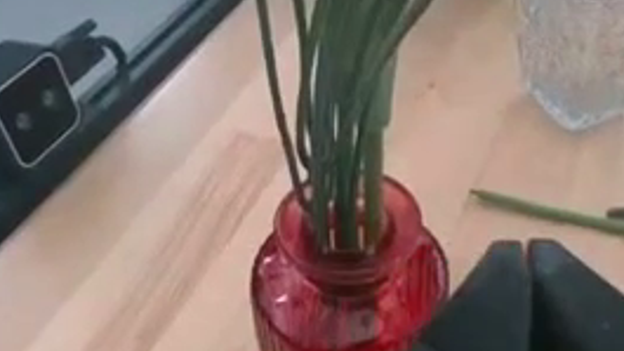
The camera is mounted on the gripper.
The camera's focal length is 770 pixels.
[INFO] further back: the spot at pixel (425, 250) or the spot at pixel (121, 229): The spot at pixel (121, 229)
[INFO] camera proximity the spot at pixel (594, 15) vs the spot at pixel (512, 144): The spot at pixel (594, 15)
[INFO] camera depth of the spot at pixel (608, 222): 0.34 m
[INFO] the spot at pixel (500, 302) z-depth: 0.08 m
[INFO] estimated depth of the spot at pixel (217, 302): 0.33 m
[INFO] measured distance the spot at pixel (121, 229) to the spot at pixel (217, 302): 0.07 m
